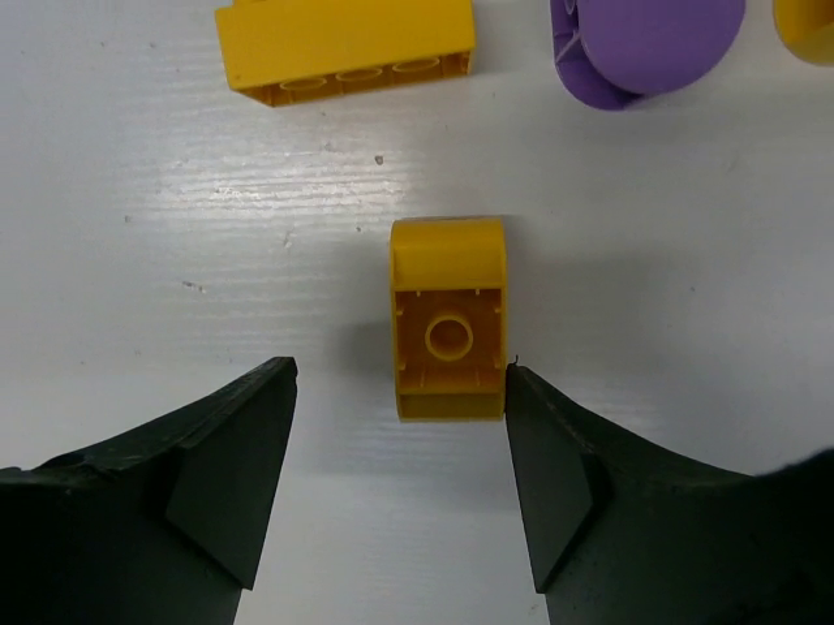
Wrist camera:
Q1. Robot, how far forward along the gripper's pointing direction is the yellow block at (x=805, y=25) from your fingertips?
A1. roughly 3 inches

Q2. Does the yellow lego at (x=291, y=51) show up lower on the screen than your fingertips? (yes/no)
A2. no

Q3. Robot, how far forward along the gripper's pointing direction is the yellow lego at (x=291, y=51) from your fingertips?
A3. roughly 2 inches

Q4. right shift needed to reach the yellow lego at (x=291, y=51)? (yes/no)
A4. no

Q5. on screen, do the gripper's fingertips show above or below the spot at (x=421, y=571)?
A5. above

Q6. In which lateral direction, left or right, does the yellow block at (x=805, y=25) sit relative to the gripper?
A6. right

